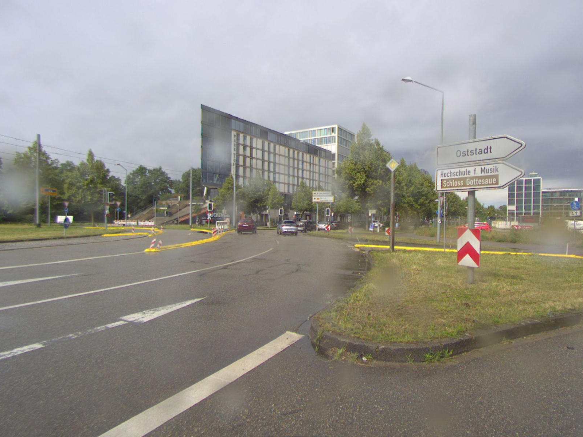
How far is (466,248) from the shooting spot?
7305 mm

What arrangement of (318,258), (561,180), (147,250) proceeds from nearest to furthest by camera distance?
(561,180) < (147,250) < (318,258)

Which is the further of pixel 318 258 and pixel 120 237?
pixel 318 258

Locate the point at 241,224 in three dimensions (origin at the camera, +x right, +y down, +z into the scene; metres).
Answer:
(-4.55, 0.55, 32.80)

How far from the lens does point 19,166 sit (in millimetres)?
57470

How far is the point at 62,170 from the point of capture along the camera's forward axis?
60.8 m

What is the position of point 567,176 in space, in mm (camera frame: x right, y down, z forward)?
(4836, -707, 6173)

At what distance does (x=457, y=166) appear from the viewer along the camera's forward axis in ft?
24.3

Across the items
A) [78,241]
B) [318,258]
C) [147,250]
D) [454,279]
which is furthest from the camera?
[318,258]

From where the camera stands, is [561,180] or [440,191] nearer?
[561,180]

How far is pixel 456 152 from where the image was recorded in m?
7.44

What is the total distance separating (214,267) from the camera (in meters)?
27.9

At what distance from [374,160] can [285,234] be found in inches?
809

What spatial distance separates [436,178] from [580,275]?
4301mm

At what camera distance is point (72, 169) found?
200 feet

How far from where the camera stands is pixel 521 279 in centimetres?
724

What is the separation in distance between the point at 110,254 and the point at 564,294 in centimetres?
1216

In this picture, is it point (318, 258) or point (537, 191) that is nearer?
point (537, 191)

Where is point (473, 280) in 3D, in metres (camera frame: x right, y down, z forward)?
(3.82, 1.25, 7.43)

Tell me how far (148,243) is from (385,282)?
10.3 meters

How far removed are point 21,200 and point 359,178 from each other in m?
52.3

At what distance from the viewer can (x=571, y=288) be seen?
6576 millimetres

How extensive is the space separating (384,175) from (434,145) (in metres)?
43.0
